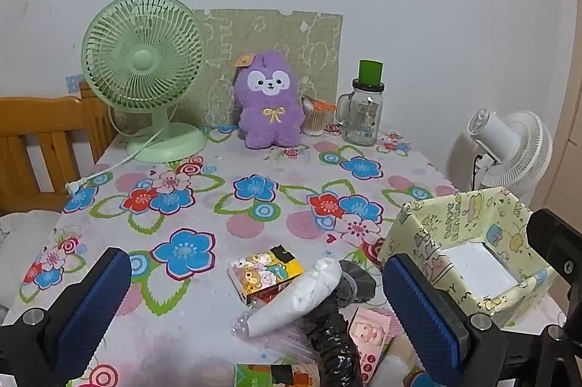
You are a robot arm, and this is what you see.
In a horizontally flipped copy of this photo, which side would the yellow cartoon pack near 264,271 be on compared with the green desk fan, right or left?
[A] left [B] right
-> A
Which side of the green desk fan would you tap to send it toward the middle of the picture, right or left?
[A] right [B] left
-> B
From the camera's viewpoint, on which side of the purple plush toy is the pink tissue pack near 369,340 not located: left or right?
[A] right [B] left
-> B
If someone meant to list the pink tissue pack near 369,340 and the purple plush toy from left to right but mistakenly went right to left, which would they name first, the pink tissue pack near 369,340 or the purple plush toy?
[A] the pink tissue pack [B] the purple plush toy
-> A
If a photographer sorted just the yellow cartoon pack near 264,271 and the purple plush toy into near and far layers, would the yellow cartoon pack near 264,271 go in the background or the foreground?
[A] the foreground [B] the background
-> A
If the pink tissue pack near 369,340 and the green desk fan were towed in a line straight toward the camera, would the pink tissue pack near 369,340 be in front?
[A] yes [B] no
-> A
